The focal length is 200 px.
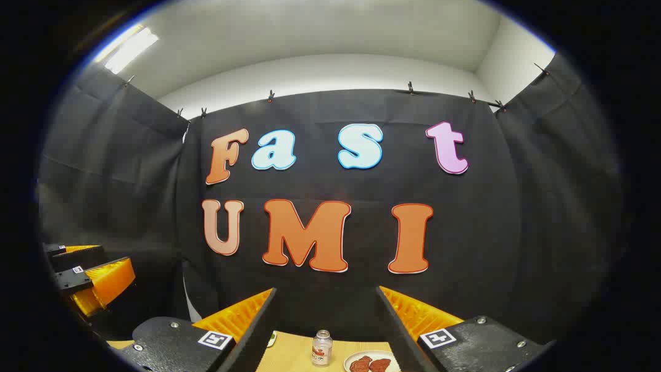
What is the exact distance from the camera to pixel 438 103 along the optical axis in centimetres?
82.9

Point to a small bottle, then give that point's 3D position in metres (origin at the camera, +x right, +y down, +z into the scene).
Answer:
(321, 348), at (-0.021, 0.494, 0.363)

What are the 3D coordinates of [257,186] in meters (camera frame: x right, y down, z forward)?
(-0.324, -0.004, 0.834)

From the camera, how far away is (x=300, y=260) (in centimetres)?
71.0

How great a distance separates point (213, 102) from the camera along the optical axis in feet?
3.722

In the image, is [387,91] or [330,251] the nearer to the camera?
[330,251]

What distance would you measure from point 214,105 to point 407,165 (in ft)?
4.295

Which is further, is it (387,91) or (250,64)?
(250,64)

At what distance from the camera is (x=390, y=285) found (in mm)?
628

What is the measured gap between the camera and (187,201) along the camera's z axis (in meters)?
0.859

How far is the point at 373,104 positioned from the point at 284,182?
23.06 inches

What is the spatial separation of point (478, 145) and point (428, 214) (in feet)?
1.564

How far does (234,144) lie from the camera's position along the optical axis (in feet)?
3.001

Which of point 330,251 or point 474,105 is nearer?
point 330,251

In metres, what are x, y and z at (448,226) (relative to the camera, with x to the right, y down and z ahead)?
(0.458, 0.167, 0.650)

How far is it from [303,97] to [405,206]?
0.784 meters

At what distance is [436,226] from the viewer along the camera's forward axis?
0.662m

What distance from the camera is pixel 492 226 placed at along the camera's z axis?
60.3cm
